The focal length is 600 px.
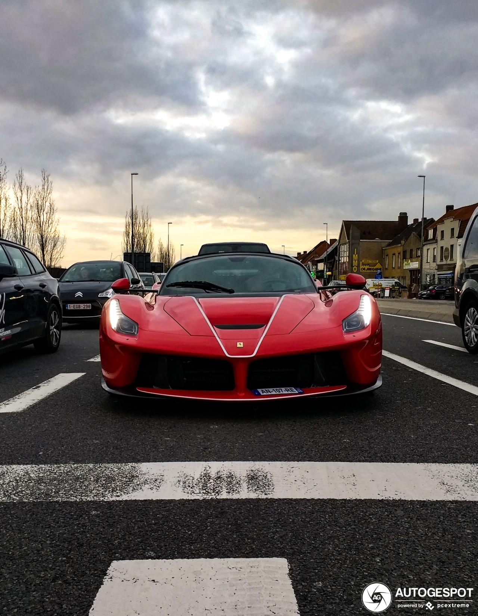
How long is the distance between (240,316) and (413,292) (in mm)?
57216

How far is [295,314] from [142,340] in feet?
3.66

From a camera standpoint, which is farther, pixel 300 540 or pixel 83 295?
pixel 83 295

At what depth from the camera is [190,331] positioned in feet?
13.6

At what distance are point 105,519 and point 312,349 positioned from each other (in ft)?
6.64

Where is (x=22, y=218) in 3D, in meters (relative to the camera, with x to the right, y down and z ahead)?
(-13.18, -5.43, 36.38)

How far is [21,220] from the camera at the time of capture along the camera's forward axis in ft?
119

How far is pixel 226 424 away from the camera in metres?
4.02

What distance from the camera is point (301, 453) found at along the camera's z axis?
3318 millimetres

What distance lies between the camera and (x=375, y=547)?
2109 millimetres

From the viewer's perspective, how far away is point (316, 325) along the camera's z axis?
13.9ft

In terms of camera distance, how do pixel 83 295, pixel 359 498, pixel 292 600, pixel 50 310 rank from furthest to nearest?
1. pixel 83 295
2. pixel 50 310
3. pixel 359 498
4. pixel 292 600

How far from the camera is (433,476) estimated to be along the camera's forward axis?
2.89 meters

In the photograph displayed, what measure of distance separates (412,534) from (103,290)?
36.9 feet

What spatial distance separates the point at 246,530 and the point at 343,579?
488mm

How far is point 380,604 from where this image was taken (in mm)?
1753

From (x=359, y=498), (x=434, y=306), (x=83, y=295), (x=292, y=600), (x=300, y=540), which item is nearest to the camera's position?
(x=292, y=600)

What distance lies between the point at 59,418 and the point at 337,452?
2.03 meters

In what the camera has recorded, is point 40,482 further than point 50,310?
No

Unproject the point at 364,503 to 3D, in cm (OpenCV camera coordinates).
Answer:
(53, 83, 254)

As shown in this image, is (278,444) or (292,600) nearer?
(292,600)

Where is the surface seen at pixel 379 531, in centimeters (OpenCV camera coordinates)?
(53, 84, 225)

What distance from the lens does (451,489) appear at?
2707 mm
